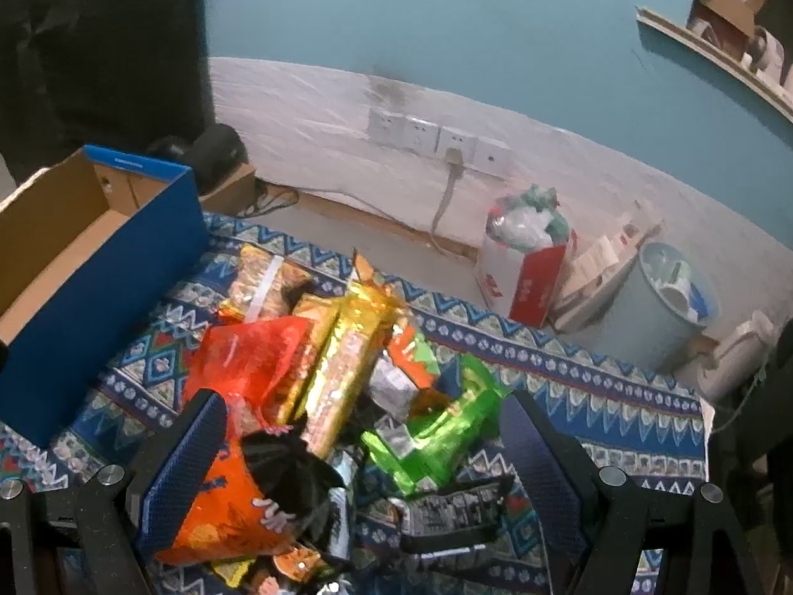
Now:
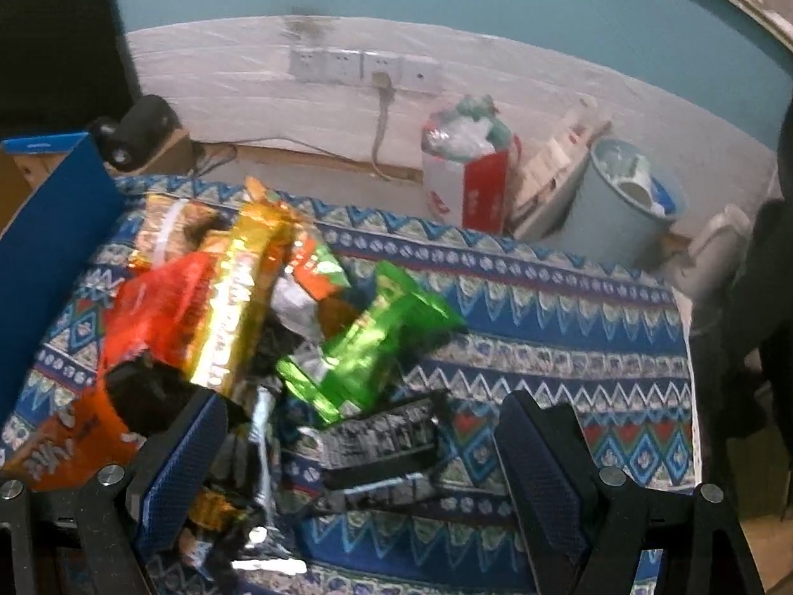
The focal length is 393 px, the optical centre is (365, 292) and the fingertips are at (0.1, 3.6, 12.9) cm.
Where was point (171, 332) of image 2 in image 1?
[268, 392]
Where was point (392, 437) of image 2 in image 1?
[467, 513]
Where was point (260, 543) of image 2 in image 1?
[330, 593]
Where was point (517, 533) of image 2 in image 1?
out of view
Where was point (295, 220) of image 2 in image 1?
[397, 305]
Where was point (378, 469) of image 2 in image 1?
[451, 539]
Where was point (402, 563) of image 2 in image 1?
out of view
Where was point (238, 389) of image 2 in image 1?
[330, 455]
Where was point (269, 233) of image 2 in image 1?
[378, 317]
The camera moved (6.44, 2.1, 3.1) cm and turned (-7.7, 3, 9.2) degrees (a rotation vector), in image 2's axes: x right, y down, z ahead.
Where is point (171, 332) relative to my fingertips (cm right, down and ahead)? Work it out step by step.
Same point in image 1: (268, 392)
Lens distortion: too large to triangulate
Depth by eye ≈ 26.6 cm
Right of the camera ≈ -14.4 cm
Down from the camera ≈ 3.0 cm
Offset = (right, down, depth) - fingertips = (-14.4, 3.0, 26.6) - (0.1, 3.6, 12.9) = (-14.5, -0.6, 13.7) cm
Between the fingers? no
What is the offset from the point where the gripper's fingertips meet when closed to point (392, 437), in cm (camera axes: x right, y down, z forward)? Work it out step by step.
Same point in image 1: (467, 513)
Lens distortion: too large to triangulate
Depth by eye ≈ 23.2 cm
Right of the camera ≈ 1.7 cm
Down from the camera ≈ 9.0 cm
Offset = (right, down, depth) - fingertips = (1.7, 9.0, 23.2) - (0.1, 3.6, 12.9) = (1.6, 5.4, 10.3) cm
Between the fingers? no
